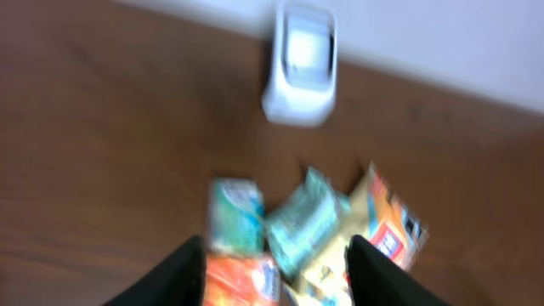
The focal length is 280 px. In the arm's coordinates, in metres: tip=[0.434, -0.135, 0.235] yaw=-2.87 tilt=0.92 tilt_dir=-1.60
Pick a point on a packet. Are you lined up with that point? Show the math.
Packet: pixel (242, 280)
Spot straight below the gripper: (190, 263)
Gap right in the picture ≈ 0.051 m
Gap up in the picture ≈ -0.015 m
Picture right, in the arm's axes = (cos(yaw), sin(yaw)) = (cos(-2.87), sin(-2.87)) = (-0.963, -0.268)
Picture up, in the arm's axes = (-sin(yaw), cos(yaw)) = (0.268, -0.963)
Move = gap right · picture right + gap up · picture up = 0.051 · (-0.963, -0.268) + (-0.015) · (0.268, -0.963) = (-0.053, 0.001) m
Target = tip + move = (0.434, -0.135) + (-0.053, 0.001) = (0.381, -0.134) m
Distance to move = √((-0.053)² + 0.001²) = 0.053 m
Lined up (within 0.02 m)? 0.053 ≥ 0.02, so no
